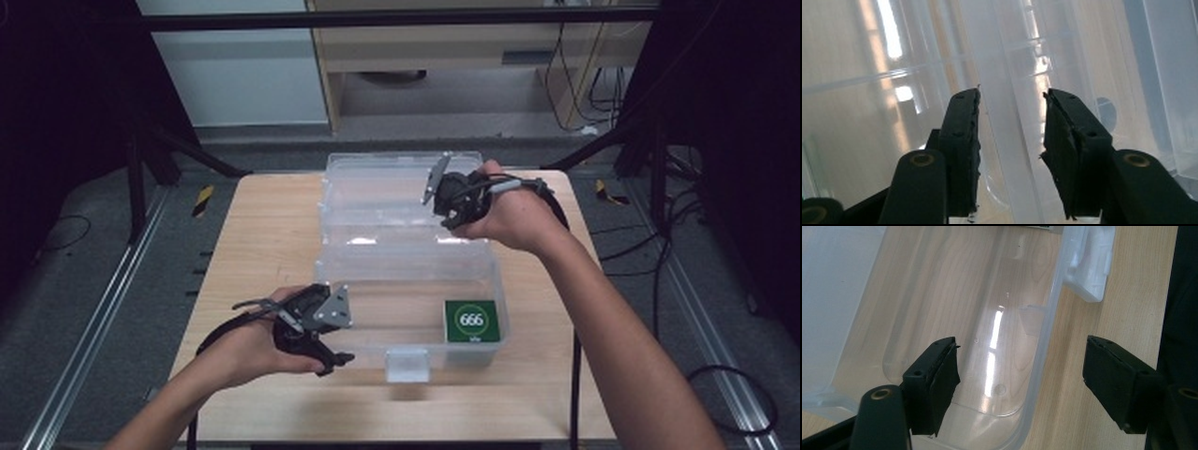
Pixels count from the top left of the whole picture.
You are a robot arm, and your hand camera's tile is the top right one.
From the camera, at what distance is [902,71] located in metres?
0.265

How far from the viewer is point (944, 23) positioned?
0.928 feet

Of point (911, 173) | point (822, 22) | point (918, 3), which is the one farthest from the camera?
point (918, 3)

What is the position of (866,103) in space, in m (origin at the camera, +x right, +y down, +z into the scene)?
(-0.118, -0.008, 0.251)

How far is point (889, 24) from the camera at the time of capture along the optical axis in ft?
0.853

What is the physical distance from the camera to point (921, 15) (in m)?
0.273

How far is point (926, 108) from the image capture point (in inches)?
10.82

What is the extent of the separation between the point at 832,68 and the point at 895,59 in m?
0.054

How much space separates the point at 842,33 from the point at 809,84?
0.051 meters

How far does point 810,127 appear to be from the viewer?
0.766 ft

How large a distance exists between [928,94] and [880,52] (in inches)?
2.26

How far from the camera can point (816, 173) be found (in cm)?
23.4

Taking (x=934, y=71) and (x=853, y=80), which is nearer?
(x=853, y=80)

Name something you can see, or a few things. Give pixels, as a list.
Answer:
- clear ridge (1009, 55)

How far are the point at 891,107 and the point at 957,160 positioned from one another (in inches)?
7.97

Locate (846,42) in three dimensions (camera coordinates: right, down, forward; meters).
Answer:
(-0.134, -0.061, 0.244)

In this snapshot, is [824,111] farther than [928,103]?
No

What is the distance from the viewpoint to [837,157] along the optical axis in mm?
241
